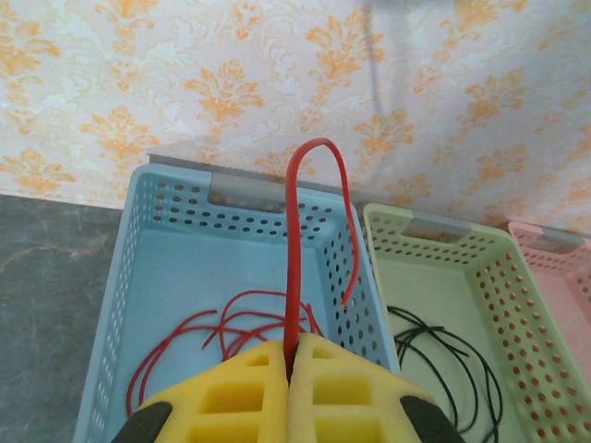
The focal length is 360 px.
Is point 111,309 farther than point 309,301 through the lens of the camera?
No

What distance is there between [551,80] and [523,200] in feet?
0.571

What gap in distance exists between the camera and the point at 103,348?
21.9cm

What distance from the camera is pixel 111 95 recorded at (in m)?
0.267

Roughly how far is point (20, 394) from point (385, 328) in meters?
0.273

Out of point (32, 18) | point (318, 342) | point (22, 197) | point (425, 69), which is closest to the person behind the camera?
point (318, 342)

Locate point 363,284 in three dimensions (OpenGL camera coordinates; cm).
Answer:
(6.5, -5.6, -32.5)

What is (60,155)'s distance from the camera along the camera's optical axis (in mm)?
306

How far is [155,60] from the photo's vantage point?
0.249m

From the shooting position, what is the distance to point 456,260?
0.465 metres

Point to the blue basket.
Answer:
[129, 249]

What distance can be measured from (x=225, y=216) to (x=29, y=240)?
0.173 metres

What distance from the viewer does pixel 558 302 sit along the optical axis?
20.71 inches

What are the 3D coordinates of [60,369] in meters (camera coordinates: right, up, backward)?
(-0.173, -0.111, -0.270)

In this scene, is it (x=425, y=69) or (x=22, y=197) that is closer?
(x=425, y=69)

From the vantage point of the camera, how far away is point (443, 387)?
0.374m

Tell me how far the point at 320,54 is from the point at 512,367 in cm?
38.8

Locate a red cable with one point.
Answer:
(293, 231)

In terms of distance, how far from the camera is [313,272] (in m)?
0.401
